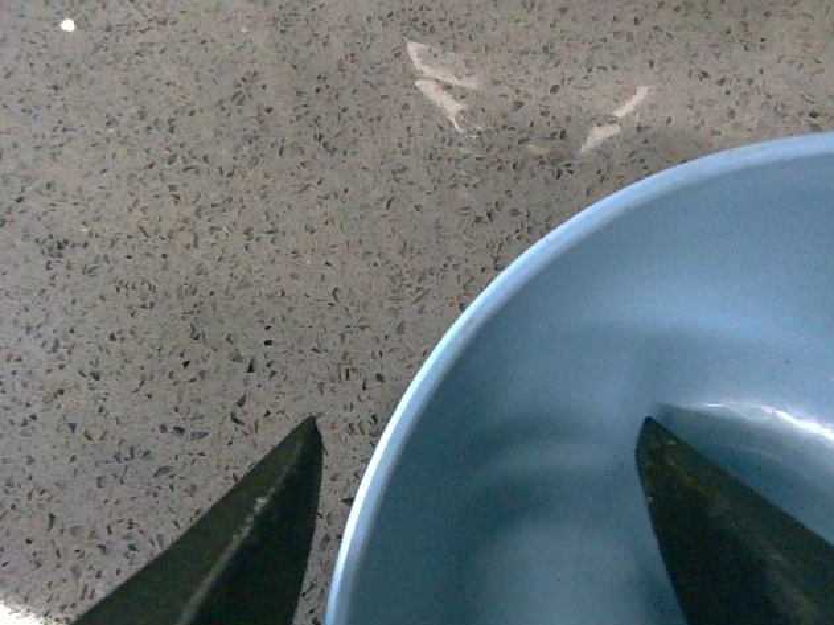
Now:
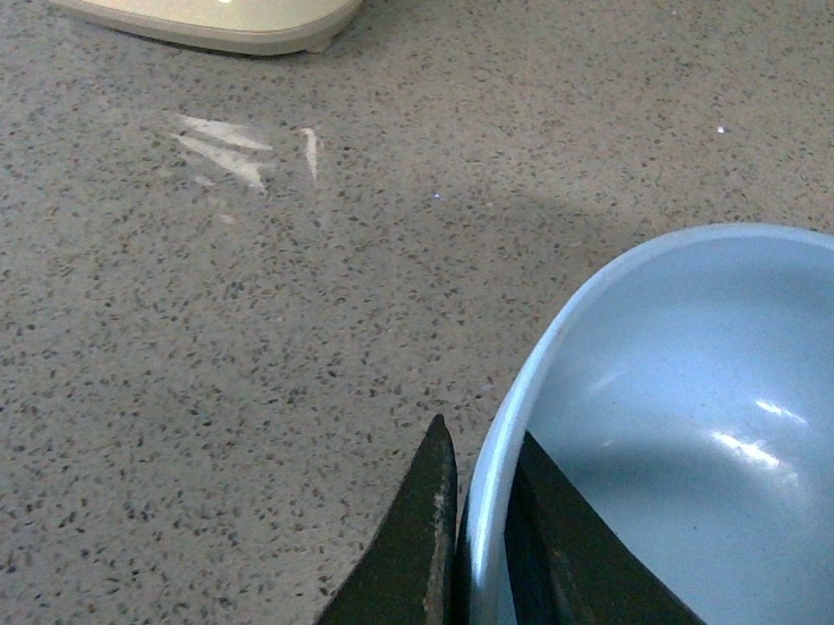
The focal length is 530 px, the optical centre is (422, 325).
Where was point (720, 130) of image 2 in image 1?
out of view
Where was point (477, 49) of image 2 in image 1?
out of view
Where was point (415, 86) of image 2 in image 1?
out of view
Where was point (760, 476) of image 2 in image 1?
out of view
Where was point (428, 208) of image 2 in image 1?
out of view
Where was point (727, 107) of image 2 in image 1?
out of view
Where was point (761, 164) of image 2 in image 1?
out of view
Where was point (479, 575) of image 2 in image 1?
moved
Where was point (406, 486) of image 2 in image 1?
on the gripper
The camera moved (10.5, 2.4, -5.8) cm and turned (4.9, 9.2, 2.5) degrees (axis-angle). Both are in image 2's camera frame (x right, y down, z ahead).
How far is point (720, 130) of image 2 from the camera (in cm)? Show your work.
Match in image 1: out of view, so can't triangulate
Depth ≈ 23.0 cm
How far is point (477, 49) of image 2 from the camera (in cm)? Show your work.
Match in image 1: out of view, so can't triangulate
Depth ≈ 24.2 cm
